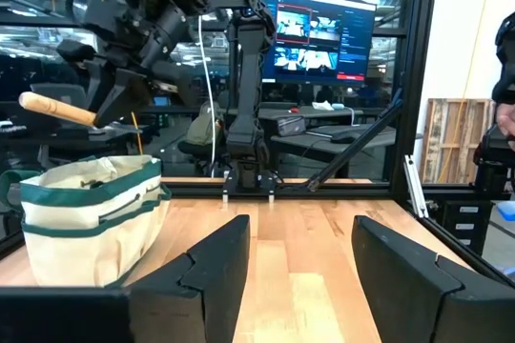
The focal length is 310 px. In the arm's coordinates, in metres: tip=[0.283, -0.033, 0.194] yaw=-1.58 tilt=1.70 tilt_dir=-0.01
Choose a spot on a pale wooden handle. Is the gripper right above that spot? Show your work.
Pale wooden handle: at (34, 103)
Going straight down, the gripper lands: below the image
Gap right in the image ≈ -0.245 m
Gap up in the image ≈ 0.204 m
Image right, in the arm's axes = (cos(yaw), sin(yaw)) = (cos(-1.58), sin(-1.58)) = (-0.009, -1.000)
Image up, in the arm's axes = (-sin(yaw), cos(yaw)) = (1.000, -0.009)
Move = gap right × image right + gap up × image up = -0.245 × (-0.009, -1.000) + 0.204 × (1.000, -0.009) = (0.206, 0.243) m
Goal = tip + move = (0.283, -0.033) + (0.206, 0.243) = (0.489, 0.210) m
Length of the move = √(0.206² + 0.243²) = 0.319 m
Lined up (within 0.02 m)? 0.319 ≥ 0.02, so no
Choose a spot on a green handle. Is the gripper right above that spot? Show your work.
Green handle: at (11, 176)
Going straight down, the gripper lands: below the image
Gap right in the image ≈ -0.315 m
Gap up in the image ≈ 0.247 m
Image right, in the arm's axes = (cos(yaw), sin(yaw)) = (cos(-1.58), sin(-1.58)) = (-0.009, -1.000)
Image up, in the arm's axes = (-sin(yaw), cos(yaw)) = (1.000, -0.009)
Move = gap right × image right + gap up × image up = -0.315 × (-0.009, -1.000) + 0.247 × (1.000, -0.009) = (0.250, 0.313) m
Goal = tip + move = (0.283, -0.033) + (0.250, 0.313) = (0.533, 0.280) m
Length of the move = √(0.250² + 0.313²) = 0.401 m
Lined up (within 0.02 m)? 0.401 ≥ 0.02, so no
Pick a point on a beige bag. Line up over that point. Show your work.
Beige bag: at (95, 201)
Going straight down, the gripper lands: below the image
Gap right in the image ≈ -0.206 m
Gap up in the image ≈ 0.228 m
Image right, in the arm's axes = (cos(yaw), sin(yaw)) = (cos(-1.58), sin(-1.58)) = (-0.009, -1.000)
Image up, in the arm's axes = (-sin(yaw), cos(yaw)) = (1.000, -0.009)
Move = gap right × image right + gap up × image up = -0.206 × (-0.009, -1.000) + 0.228 × (1.000, -0.009) = (0.230, 0.204) m
Goal = tip + move = (0.283, -0.033) + (0.230, 0.204) = (0.513, 0.171) m
Length of the move = √(0.230² + 0.204²) = 0.307 m
Lined up before moving (within 0.02 m)? 0.307 ≥ 0.02, so no
